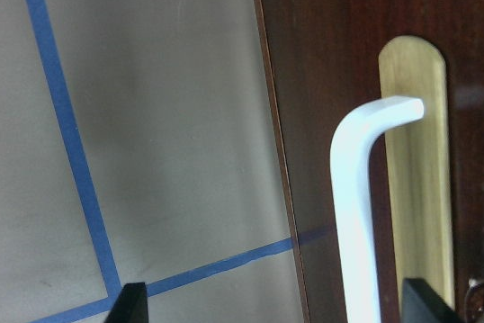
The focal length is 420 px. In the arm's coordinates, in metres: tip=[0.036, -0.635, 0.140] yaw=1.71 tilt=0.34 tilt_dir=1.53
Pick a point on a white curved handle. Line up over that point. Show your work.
White curved handle: pixel (361, 127)
Spot straight below the gripper: (190, 190)
Error right in the image ~ 0.023 m
Error up in the image ~ 0.064 m
Image right, in the arm's axes = (cos(yaw), sin(yaw)) = (cos(1.71), sin(1.71)) = (-0.139, 0.990)
Image up, in the arm's axes = (-sin(yaw), cos(yaw)) = (-0.990, -0.139)
Move = error right * image right + error up * image up = 0.023 * (-0.139, 0.990) + 0.064 * (-0.990, -0.139) = (-0.067, 0.014) m
Target = tip + move = (0.036, -0.635) + (-0.067, 0.014) = (-0.031, -0.621) m
Length of the move = sqrt((-0.067)**2 + 0.014**2) = 0.068 m
Lined up before moving (within 0.02 m)? 0.068 >= 0.02, so no
